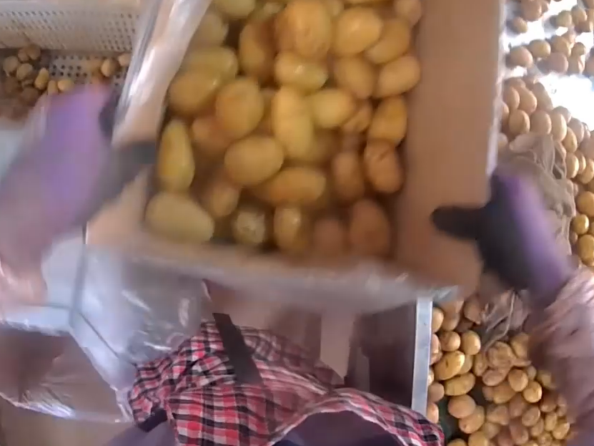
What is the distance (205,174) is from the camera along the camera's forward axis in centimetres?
40.9

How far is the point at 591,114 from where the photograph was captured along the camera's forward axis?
0.77m

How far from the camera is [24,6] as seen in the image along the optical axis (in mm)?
657

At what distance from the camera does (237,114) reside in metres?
0.36

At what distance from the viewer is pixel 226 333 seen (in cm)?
64.2

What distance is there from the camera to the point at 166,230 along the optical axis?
0.39 metres

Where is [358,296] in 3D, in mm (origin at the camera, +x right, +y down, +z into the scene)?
(41, 49, 290)

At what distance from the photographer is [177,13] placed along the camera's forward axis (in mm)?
251

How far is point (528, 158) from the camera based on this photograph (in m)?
0.57

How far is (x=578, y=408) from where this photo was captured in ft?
0.98
